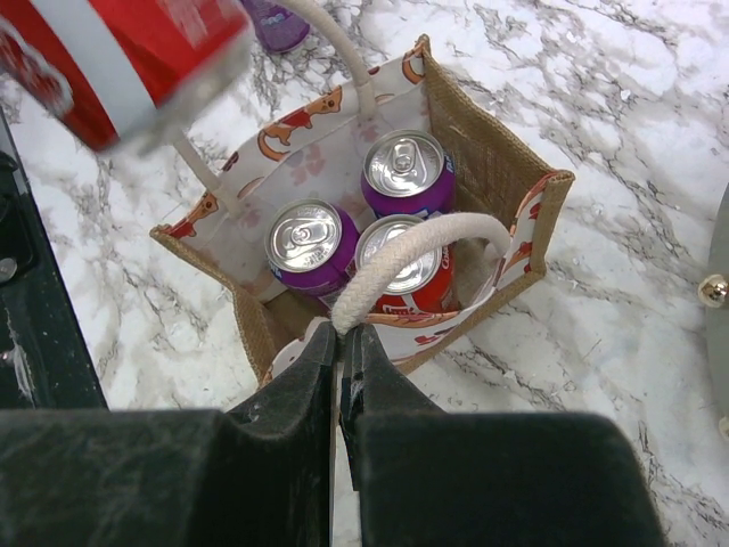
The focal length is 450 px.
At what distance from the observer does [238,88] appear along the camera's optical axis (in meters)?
0.52

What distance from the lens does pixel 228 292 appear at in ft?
1.40

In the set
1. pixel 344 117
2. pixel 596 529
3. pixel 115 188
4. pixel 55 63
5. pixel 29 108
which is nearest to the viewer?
pixel 596 529

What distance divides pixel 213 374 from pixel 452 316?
25.6 centimetres

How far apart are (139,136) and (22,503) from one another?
109 mm

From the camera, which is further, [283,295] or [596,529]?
[283,295]

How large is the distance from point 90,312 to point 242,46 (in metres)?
0.42

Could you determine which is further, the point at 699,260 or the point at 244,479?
the point at 699,260

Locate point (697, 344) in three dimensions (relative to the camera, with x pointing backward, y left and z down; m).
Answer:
(-0.326, -0.243, 0.051)

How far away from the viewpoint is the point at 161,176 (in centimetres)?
49.7

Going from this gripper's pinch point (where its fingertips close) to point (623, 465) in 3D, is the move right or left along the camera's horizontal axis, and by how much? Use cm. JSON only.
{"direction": "right", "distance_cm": 2.6}

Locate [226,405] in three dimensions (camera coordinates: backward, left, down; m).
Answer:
(-0.388, 0.122, 0.112)

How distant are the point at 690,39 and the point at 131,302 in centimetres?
59.4

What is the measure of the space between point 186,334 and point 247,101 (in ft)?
0.89

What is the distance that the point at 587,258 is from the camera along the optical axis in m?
0.36

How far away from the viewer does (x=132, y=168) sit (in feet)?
1.68

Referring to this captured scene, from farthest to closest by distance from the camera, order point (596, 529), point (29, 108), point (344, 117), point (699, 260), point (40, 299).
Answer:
point (29, 108) → point (40, 299) → point (699, 260) → point (344, 117) → point (596, 529)

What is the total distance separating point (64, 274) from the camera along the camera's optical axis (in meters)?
0.48

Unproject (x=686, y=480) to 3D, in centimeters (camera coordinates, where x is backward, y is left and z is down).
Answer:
(-29.9, -21.6, 13.8)

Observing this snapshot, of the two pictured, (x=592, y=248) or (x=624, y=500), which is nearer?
(x=624, y=500)

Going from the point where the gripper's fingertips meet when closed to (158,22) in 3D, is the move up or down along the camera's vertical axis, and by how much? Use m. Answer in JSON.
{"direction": "up", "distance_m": 0.079}

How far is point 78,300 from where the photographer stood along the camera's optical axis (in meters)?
0.46

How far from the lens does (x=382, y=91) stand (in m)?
0.30

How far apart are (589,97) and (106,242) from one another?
1.679 feet

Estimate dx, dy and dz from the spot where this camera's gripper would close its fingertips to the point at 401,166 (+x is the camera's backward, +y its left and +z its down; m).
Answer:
(-0.148, -0.030, -0.090)

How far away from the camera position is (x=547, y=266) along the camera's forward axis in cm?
37.0

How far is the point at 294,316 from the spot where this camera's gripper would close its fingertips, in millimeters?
251
